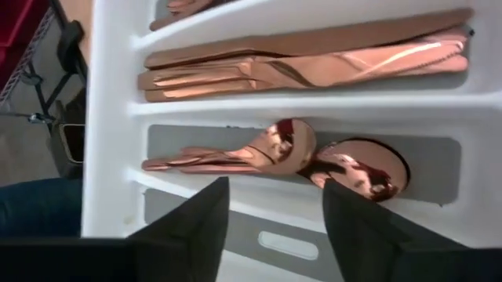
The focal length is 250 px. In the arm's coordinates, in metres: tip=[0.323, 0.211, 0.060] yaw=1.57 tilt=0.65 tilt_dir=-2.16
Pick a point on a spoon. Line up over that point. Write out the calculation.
Spoon: pixel (278, 153)
Going straight down, the gripper lands at: (310, 173)
Offset right in the image ≈ -0.015 m
Offset up in the image ≈ 0.012 m
Image right, in the arm's axes = (cos(yaw), sin(yaw)) = (cos(1.57), sin(1.57)) = (0.001, 1.000)
Image up, in the arm's axes = (-sin(yaw), cos(yaw)) = (-1.000, 0.001)
Move = offset right · image right + offset up · image up = -0.015 · (0.001, 1.000) + 0.012 · (-1.000, 0.001) = (-0.012, -0.015) m
Goal = tip + move = (0.323, 0.211) + (-0.012, -0.015) = (0.311, 0.196) m
Distance to move = √((-0.012)² + (-0.015)²) = 0.019 m
Lined up already (within 0.02 m)? 0.019 < 0.02, so yes
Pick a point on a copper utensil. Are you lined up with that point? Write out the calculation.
Copper utensil: pixel (326, 40)
Going straight down, the gripper lands at: (310, 173)
Offset right in the image ≈ 0.006 m
Offset up in the image ≈ 0.079 m
Image right, in the arm's axes = (cos(yaw), sin(yaw)) = (cos(1.57), sin(1.57)) = (0.001, 1.000)
Image up, in the arm's axes = (-sin(yaw), cos(yaw)) = (-1.000, 0.001)
Move = offset right · image right + offset up · image up = 0.006 · (0.001, 1.000) + 0.079 · (-1.000, 0.001) = (-0.079, 0.006) m
Goal = tip + move = (0.323, 0.211) + (-0.079, 0.006) = (0.244, 0.217) m
Distance to move = √((-0.079)² + 0.006²) = 0.079 m
Lined up (within 0.02 m)? 0.079 ≥ 0.02, so no
